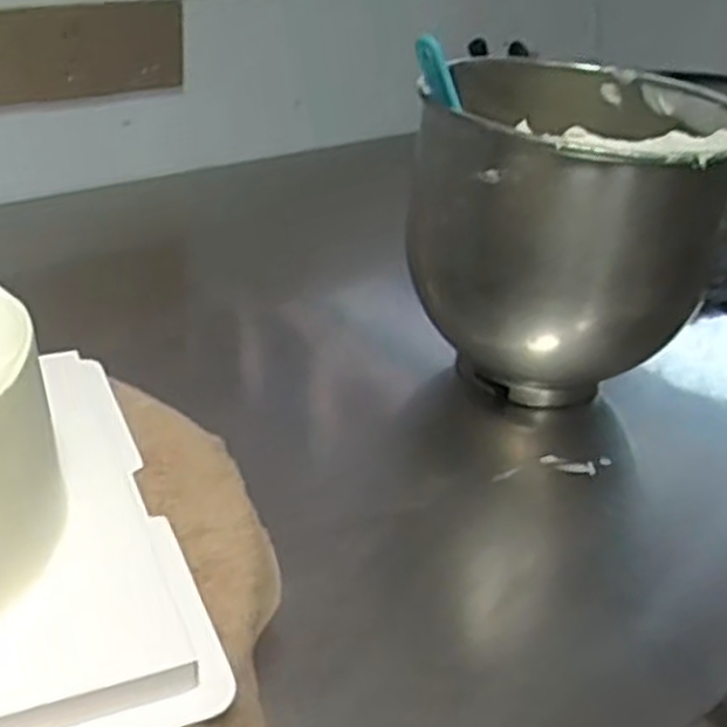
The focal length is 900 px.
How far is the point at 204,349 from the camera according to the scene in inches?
45.26

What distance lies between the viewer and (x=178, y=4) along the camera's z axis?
3.109 ft

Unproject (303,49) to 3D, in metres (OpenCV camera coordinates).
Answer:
(-0.071, -0.370, 1.062)

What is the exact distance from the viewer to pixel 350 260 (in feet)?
3.63

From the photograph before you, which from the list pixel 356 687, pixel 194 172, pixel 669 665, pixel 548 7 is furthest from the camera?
pixel 548 7

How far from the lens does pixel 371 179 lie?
1.09m

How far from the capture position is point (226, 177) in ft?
3.52

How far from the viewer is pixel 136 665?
304 millimetres

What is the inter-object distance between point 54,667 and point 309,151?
33.19 inches

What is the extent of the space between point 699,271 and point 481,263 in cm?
15.6

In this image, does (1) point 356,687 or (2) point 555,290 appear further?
(2) point 555,290

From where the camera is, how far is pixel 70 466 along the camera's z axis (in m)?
0.39

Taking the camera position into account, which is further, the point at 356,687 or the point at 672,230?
the point at 672,230

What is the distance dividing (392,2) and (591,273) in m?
0.62

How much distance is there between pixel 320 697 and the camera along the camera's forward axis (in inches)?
17.23

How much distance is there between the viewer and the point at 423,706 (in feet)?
1.44

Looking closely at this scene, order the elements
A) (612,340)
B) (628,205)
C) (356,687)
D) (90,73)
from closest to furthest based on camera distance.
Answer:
1. (356,687)
2. (628,205)
3. (612,340)
4. (90,73)

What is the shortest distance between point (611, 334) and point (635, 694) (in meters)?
0.27

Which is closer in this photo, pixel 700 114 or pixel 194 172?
pixel 700 114

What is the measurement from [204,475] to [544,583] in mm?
355

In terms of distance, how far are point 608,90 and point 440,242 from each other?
0.21m

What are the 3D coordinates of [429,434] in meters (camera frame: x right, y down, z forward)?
(0.056, 0.061, 0.778)

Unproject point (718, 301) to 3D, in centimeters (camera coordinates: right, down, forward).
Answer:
(33.3, -5.8, 86.9)
